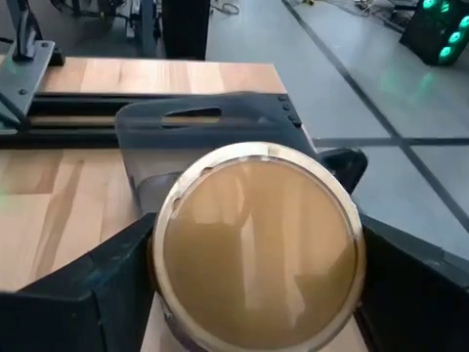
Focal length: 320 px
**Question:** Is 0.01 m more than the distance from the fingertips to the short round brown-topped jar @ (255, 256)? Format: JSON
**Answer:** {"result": false}

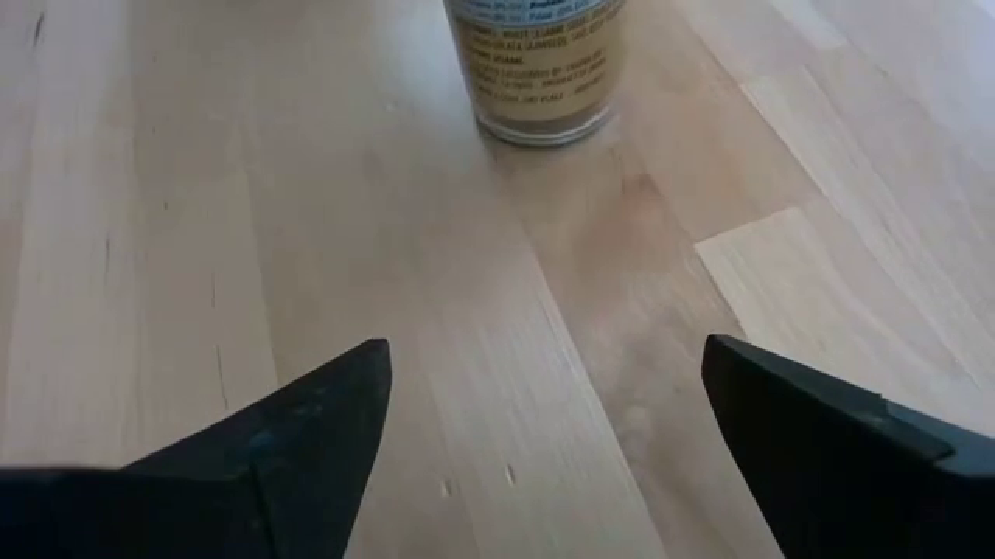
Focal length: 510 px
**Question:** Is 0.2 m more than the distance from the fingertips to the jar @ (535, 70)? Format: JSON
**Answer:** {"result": true}

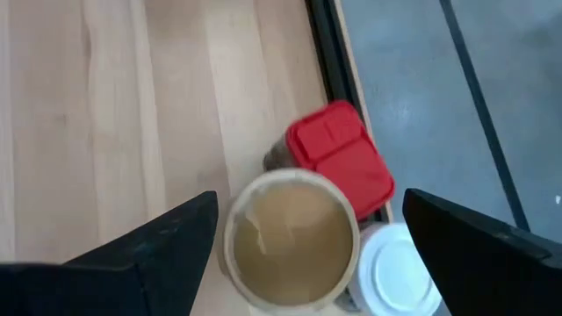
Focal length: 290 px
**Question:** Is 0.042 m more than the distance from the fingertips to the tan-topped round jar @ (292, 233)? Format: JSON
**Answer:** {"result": true}

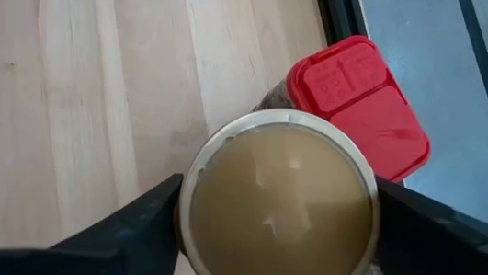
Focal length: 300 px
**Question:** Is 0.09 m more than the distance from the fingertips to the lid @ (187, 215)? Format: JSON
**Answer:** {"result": true}

